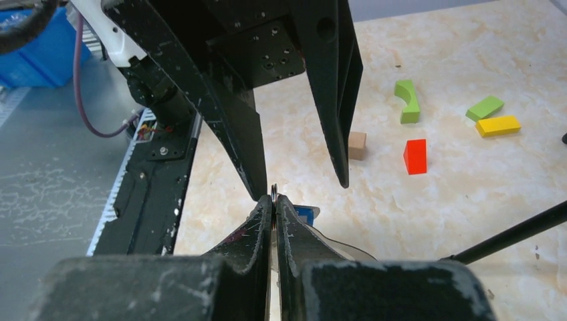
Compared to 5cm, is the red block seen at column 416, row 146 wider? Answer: No.
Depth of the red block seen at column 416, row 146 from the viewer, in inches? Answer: 15.7
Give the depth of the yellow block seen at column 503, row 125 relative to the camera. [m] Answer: 0.414
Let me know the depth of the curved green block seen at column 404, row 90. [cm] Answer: 47.6
